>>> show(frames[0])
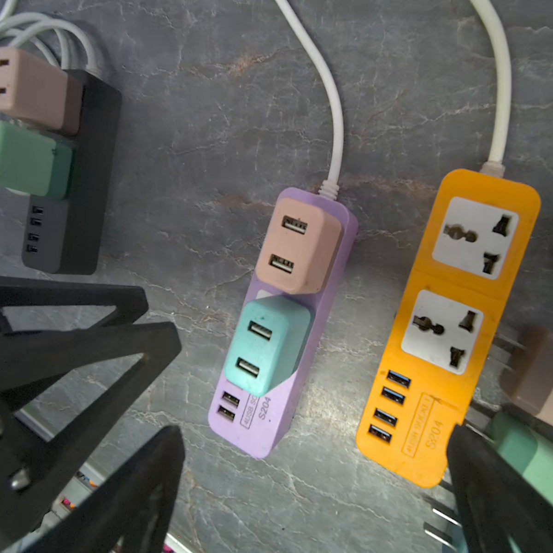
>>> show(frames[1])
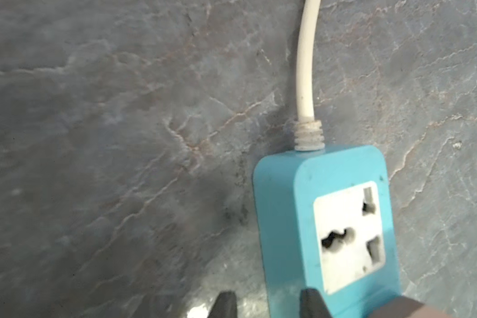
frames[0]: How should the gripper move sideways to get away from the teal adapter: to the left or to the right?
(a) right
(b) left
a

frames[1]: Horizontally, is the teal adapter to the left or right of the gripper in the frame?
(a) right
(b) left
a

